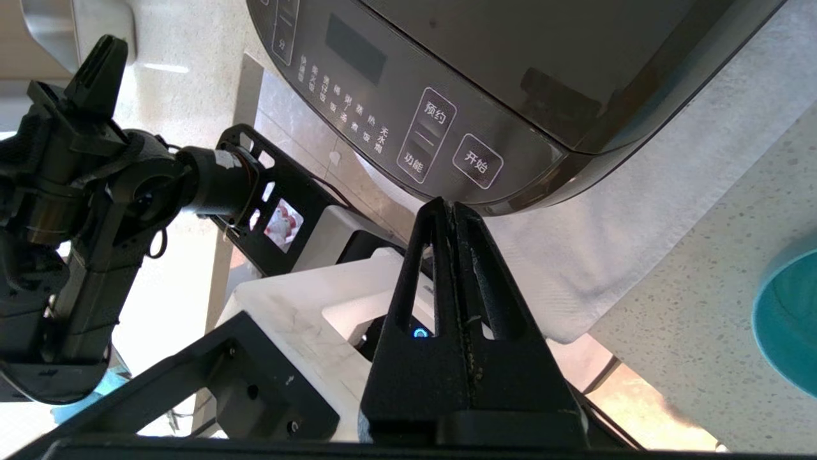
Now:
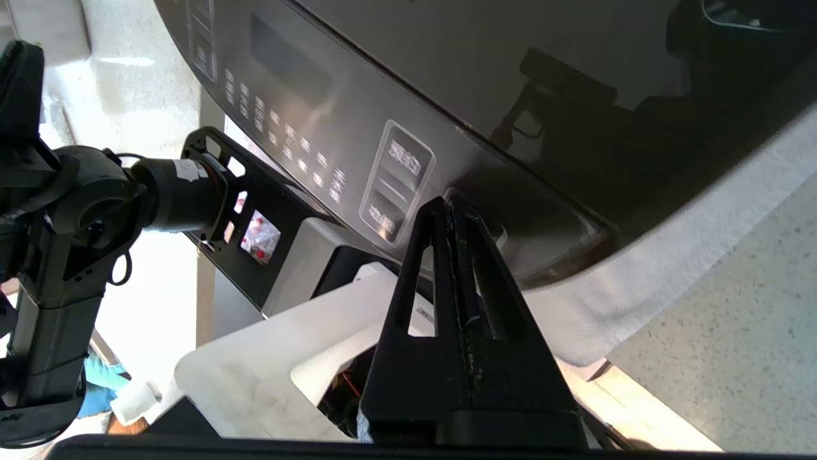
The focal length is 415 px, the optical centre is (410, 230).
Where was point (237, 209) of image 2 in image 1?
[264, 198]
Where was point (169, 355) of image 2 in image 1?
[176, 347]
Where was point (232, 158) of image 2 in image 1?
[263, 152]
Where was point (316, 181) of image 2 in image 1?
[365, 138]
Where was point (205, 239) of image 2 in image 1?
[233, 223]
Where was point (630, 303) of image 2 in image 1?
[608, 280]
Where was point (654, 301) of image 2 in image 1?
[628, 278]
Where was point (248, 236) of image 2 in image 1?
[271, 224]
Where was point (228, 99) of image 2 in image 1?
[299, 79]
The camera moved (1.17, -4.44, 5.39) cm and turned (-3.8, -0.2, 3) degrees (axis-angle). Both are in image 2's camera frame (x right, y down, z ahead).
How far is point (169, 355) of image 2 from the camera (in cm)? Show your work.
In image 1: (176, 347)
Lens distortion: small
With the camera's turn undone = (176, 347) rotated by (3.8, 0.2, -3) degrees = (187, 329)
Disparity in y = 329 - 355 = -26 px
Pixels from centre = 329 - 230 = 99 px
Depth = (focal length × move down - pixels from centre × move ahead) / disparity = (415 × (-4.44) - 99 × 5.39) / (-26) = (-1842.6 - 533.61) / (-26) = -2376.21 / (-26) = 91.4 cm
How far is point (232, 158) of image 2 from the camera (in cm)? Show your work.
In image 1: (263, 152)
Lens distortion: small
With the camera's turn undone = (263, 152) rotated by (3.8, 0.2, -3) degrees = (258, 131)
Disparity in y = 131 - 158 = -27 px
Pixels from centre = 131 - 230 = -99 px
Depth = (focal length × move down - pixels from centre × move ahead) / disparity = (415 × (-4.44) - (-99) × 5.39) / (-27) = (-1842.6 - (-533.61)) / (-27) = -1308.99 / (-27) = 48.5 cm
